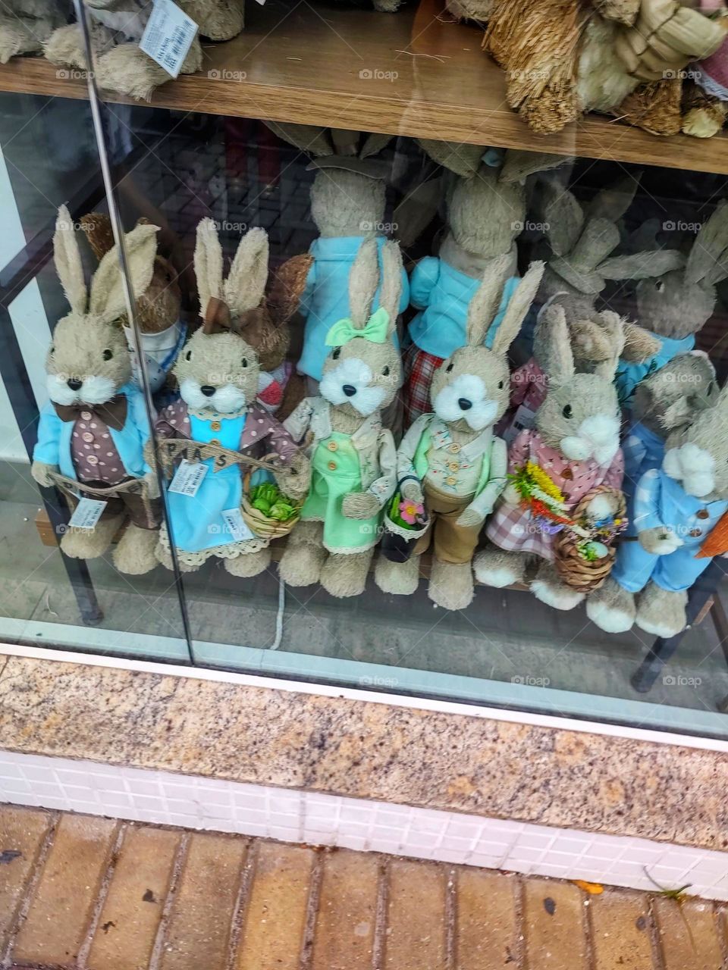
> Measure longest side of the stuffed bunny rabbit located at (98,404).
351 millimeters.
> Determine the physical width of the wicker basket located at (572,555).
60 millimeters.
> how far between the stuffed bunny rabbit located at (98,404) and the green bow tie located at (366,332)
261 millimeters.
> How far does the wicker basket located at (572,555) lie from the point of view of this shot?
1056 millimeters.
